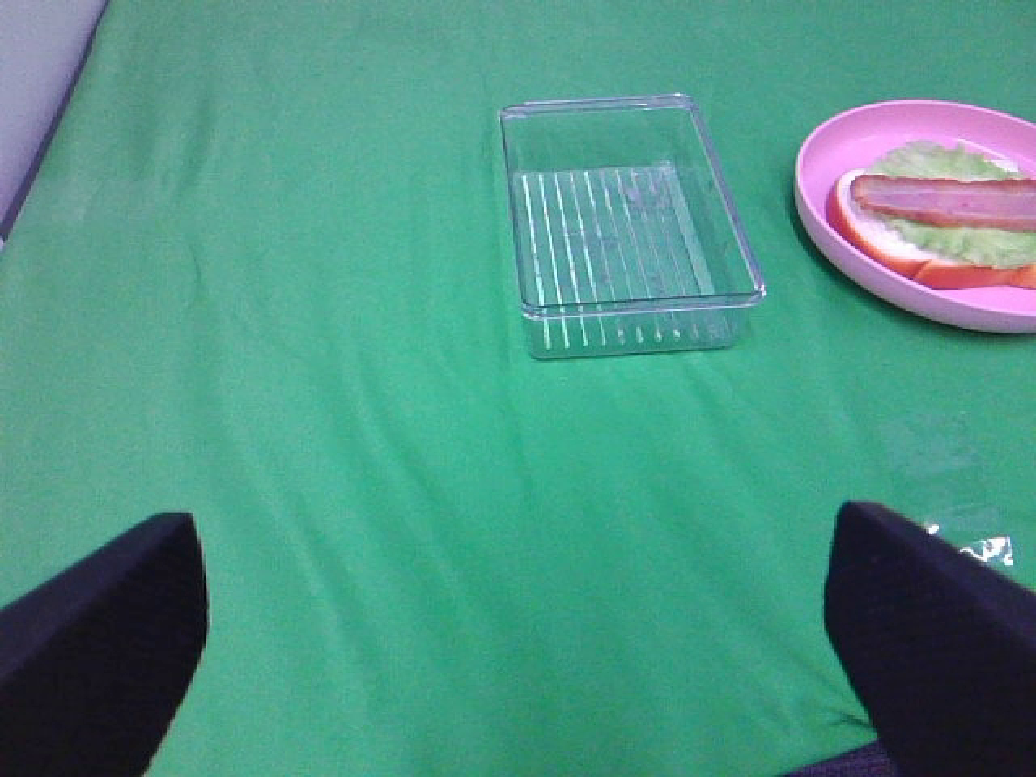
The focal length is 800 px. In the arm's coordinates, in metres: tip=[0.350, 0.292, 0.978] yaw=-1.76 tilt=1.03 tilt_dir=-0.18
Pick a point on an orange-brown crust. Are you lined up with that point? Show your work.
Orange-brown crust: pixel (933, 274)
Spot straight below the gripper: below the picture
Gap right in the picture ~ 0.253 m
Gap up in the picture ~ 0.283 m
Picture right, in the arm's axes = (cos(yaw), sin(yaw)) = (cos(-1.76), sin(-1.76)) = (-0.188, -0.982)
Picture up, in the arm's axes = (-sin(yaw), cos(yaw)) = (0.982, -0.188)
Move = gap right * picture right + gap up * picture up = 0.253 * (-0.188, -0.982) + 0.283 * (0.982, -0.188) = (0.230, -0.302) m
Goal = tip + move = (0.350, 0.292) + (0.230, -0.302) = (0.580, -0.010) m
Length of the move = sqrt(0.230**2 + (-0.302)**2) = 0.380 m
Lined up (within 0.02 m)? 0.380 >= 0.02, so no
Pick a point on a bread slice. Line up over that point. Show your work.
Bread slice: pixel (865, 230)
Spot straight below the gripper: below the picture
Gap right in the picture ~ 0.220 m
Gap up in the picture ~ 0.314 m
Picture right, in the arm's axes = (cos(yaw), sin(yaw)) = (cos(-1.76), sin(-1.76)) = (-0.188, -0.982)
Picture up, in the arm's axes = (-sin(yaw), cos(yaw)) = (0.982, -0.188)
Move = gap right * picture right + gap up * picture up = 0.220 * (-0.188, -0.982) + 0.314 * (0.982, -0.188) = (0.267, -0.275) m
Goal = tip + move = (0.350, 0.292) + (0.267, -0.275) = (0.617, 0.017) m
Length of the move = sqrt(0.267**2 + (-0.275)**2) = 0.383 m
Lined up before moving (within 0.02 m)? 0.383 >= 0.02, so no
